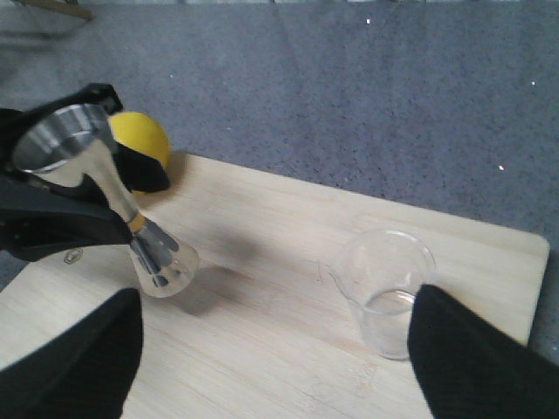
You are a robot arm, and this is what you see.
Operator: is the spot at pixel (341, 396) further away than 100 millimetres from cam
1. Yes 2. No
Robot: 1
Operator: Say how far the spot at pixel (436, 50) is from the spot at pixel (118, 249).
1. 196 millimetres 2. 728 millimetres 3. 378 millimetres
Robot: 3
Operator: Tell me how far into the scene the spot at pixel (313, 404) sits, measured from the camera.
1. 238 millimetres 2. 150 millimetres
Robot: 1
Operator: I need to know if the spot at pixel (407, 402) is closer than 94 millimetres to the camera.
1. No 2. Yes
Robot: 1
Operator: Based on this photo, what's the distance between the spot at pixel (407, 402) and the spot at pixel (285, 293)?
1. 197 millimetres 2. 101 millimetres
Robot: 2
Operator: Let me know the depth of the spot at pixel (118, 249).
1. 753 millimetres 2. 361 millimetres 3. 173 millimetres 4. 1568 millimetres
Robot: 2
